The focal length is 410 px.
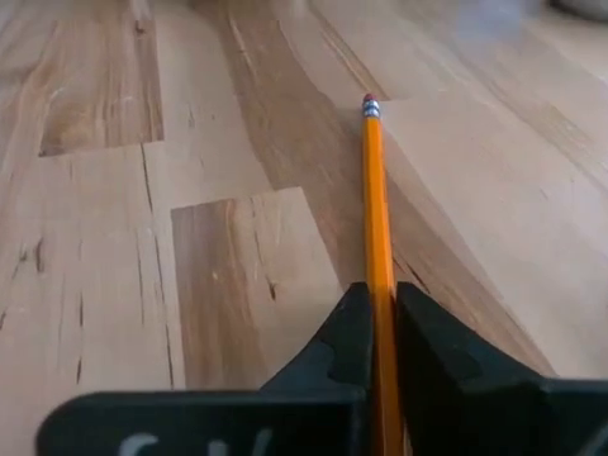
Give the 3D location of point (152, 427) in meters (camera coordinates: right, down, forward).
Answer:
(-0.013, 0.017, 0.036)

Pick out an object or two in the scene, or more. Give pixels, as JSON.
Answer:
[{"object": "orange pencil", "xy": [374, 209]}]

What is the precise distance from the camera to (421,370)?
0.07m

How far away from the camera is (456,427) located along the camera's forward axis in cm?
5.4

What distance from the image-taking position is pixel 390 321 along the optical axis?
0.09 meters

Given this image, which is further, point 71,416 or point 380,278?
point 380,278

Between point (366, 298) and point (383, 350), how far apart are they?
0.01m

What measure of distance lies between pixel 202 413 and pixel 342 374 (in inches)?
1.16

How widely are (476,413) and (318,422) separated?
0.96 inches

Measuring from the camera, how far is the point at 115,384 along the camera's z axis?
0.343ft

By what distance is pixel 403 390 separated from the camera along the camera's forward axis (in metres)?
0.08

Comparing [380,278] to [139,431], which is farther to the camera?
[380,278]

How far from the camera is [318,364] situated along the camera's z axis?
64 millimetres

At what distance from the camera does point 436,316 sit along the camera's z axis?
8.1 cm

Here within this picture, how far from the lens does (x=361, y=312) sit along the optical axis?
0.08 m

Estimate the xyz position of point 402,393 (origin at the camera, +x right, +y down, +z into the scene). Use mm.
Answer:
(21, 34, 83)

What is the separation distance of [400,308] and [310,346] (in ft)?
0.09

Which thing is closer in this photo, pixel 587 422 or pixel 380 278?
pixel 587 422
